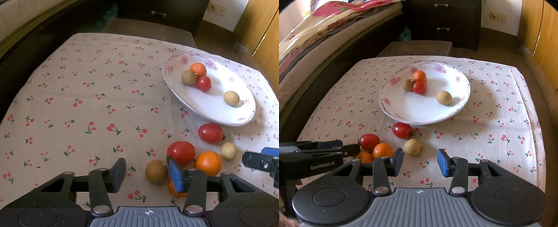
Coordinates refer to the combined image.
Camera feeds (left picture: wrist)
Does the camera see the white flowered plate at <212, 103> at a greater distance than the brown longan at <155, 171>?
Yes
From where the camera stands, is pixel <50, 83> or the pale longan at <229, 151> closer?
The pale longan at <229, 151>
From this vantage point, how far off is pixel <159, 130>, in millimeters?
213 millimeters
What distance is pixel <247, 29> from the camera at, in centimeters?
92.7 centimeters
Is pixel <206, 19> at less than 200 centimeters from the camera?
Yes
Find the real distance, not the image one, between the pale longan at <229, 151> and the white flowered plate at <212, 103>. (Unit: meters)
0.098 meters
